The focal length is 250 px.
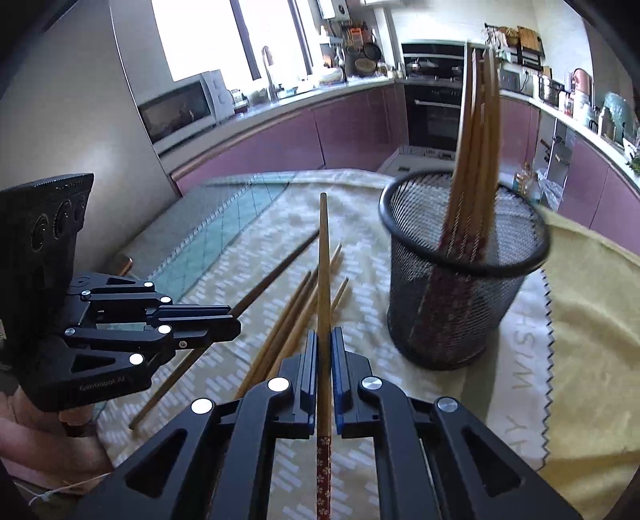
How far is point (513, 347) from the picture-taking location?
131 millimetres

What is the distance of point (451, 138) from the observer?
68.60 inches

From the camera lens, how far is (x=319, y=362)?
0.11 metres

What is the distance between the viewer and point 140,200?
0.41 metres

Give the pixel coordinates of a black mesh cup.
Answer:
(460, 272)

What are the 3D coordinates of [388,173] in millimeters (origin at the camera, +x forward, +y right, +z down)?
(1859, 555, -860)

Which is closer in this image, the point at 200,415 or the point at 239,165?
the point at 200,415

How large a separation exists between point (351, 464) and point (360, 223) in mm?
222

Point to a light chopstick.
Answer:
[323, 256]

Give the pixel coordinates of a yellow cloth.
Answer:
[592,320]

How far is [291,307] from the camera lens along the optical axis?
200 millimetres

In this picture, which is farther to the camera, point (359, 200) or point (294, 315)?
point (359, 200)

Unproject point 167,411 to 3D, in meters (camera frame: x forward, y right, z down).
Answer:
(0.150, -0.127, 0.110)

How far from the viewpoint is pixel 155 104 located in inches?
20.94

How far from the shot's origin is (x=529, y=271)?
0.07 m

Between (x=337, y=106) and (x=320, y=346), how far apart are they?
1361 mm

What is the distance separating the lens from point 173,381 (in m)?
0.17

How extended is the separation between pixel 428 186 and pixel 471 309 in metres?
0.08

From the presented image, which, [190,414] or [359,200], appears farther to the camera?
[359,200]

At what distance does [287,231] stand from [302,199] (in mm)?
70
